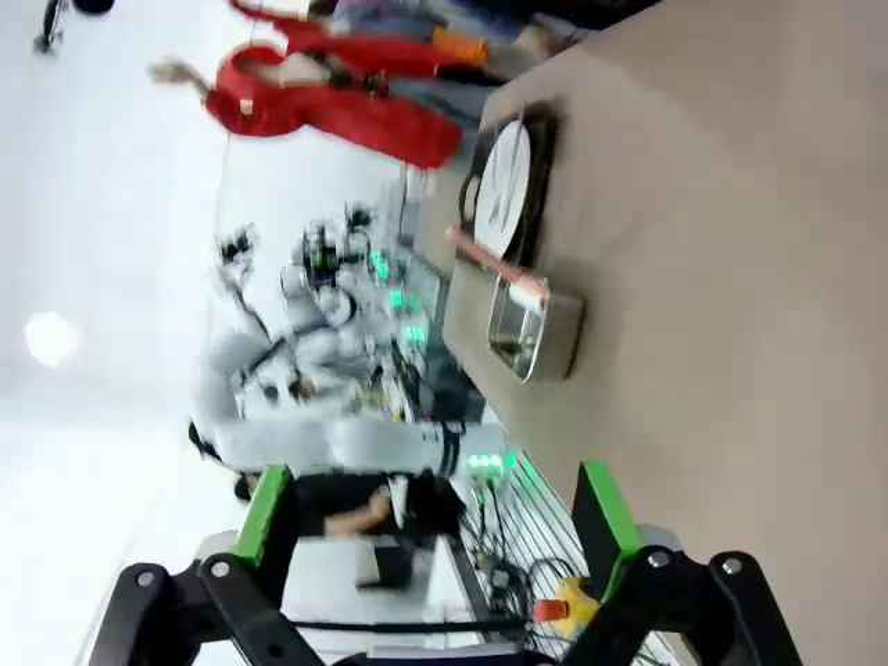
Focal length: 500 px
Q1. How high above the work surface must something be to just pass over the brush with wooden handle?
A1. 6.0 inches

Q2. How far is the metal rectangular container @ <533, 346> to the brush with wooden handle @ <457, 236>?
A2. 8.0 inches

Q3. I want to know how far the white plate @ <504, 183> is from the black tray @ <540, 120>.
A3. 5.7 inches

